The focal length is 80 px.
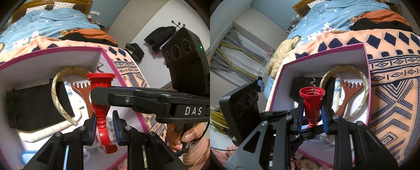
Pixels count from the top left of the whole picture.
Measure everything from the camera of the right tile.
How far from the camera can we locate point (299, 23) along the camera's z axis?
1.29 meters

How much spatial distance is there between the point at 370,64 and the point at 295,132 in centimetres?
24.0

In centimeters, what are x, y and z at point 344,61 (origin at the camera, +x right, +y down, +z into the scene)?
(8.9, -5.8, 20.6)

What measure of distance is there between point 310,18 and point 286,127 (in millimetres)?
1554

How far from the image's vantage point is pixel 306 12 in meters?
1.32

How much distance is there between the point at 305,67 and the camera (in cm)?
28.3

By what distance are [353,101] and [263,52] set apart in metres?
2.64

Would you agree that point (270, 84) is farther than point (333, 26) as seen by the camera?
Yes

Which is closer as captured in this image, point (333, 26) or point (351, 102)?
point (351, 102)

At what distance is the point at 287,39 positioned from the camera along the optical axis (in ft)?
2.95

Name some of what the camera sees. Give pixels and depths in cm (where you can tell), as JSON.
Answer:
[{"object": "brown toothed scratcher", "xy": [347, 94], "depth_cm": 20.6}, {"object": "patterned orange blanket", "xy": [393, 91]}, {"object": "metal spiral", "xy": [314, 87]}, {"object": "plaid headband", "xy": [365, 88], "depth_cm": 16.7}, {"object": "open pink-rimmed white box", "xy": [368, 73]}]

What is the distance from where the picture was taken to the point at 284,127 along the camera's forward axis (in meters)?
0.06

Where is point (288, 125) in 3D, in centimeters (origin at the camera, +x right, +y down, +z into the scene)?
(-2.3, 4.2, 6.7)

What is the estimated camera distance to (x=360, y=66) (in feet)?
0.65

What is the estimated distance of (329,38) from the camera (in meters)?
0.32

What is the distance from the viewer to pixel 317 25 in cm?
65.7

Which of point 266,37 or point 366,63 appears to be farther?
point 266,37

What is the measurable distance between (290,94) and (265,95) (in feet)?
2.93
